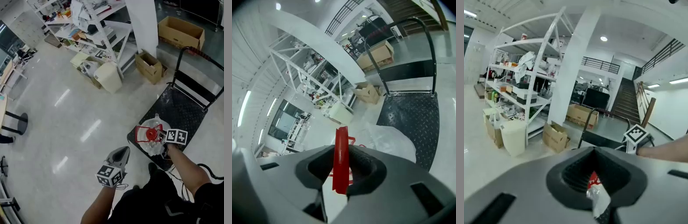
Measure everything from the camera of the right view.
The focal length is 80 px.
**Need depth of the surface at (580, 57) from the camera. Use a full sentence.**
In camera coordinates, the surface at (580, 57) has a depth of 1.260m.

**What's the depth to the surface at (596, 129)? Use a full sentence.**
The depth of the surface at (596, 129) is 1.673m.

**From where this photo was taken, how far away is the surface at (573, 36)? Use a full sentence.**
The distance between the lens and the surface at (573, 36) is 1.084m.

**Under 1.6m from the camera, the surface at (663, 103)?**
no

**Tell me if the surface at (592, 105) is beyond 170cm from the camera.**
yes

